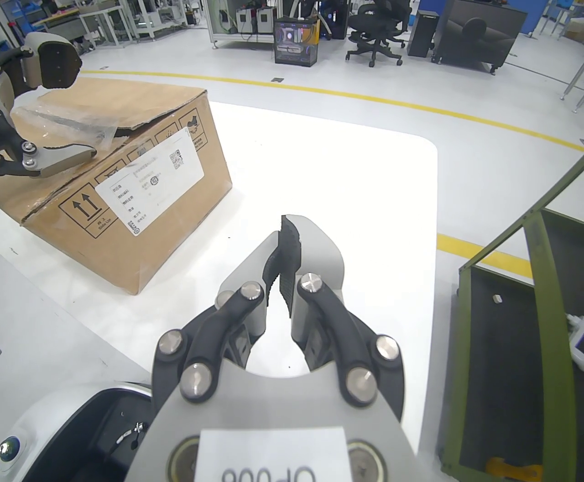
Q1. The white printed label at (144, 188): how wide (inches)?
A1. 2.8

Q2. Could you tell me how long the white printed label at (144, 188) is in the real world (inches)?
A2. 5.0

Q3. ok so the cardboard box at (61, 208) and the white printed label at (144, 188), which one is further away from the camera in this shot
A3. white printed label

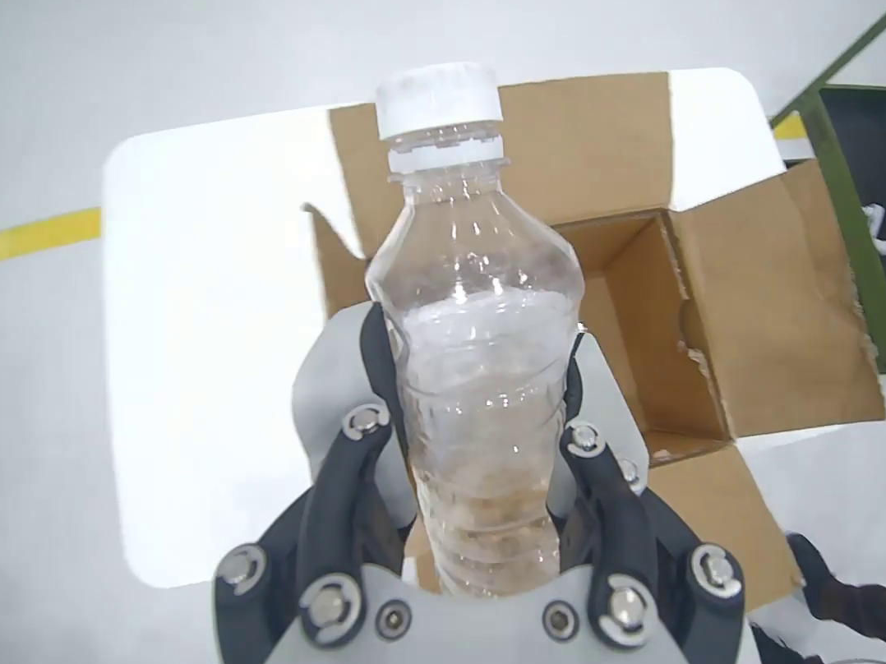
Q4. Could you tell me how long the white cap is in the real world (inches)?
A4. 1.3

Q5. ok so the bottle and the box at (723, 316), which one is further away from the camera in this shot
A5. box

